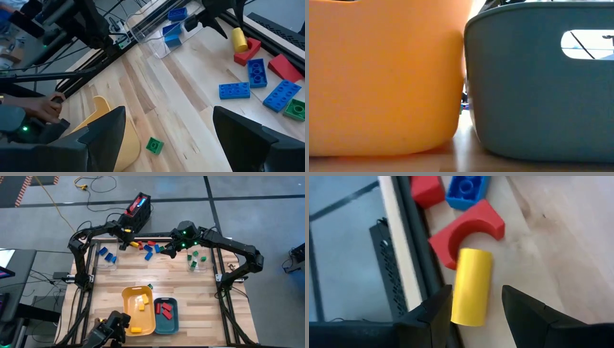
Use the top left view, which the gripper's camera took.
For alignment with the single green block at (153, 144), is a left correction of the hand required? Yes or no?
yes
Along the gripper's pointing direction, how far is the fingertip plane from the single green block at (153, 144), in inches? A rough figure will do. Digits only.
9
